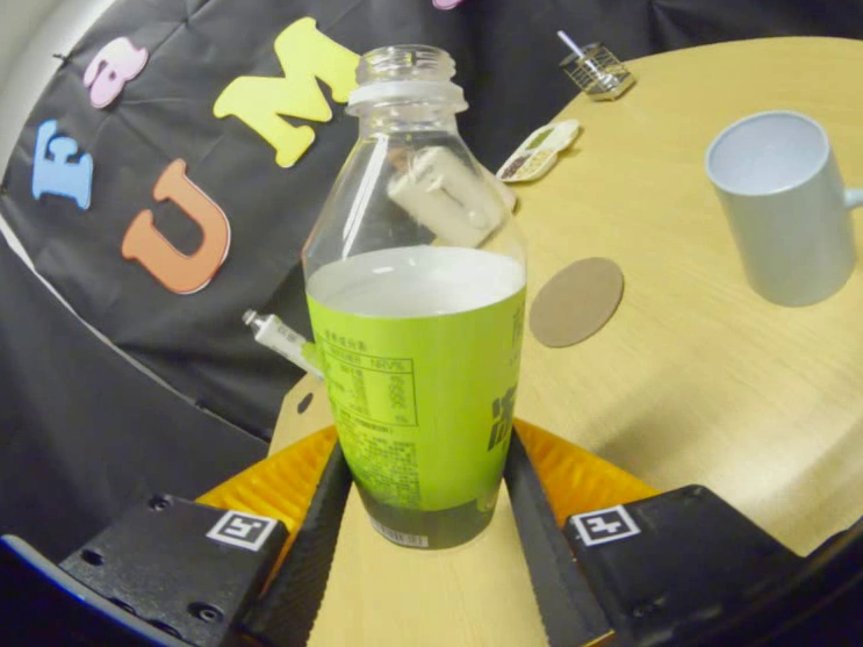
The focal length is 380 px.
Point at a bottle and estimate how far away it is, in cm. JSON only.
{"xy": [411, 256], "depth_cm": 8.7}
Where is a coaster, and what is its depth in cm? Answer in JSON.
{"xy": [576, 302], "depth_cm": 31.3}
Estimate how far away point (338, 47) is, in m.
0.668
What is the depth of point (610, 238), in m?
0.336
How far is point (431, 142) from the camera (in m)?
0.093
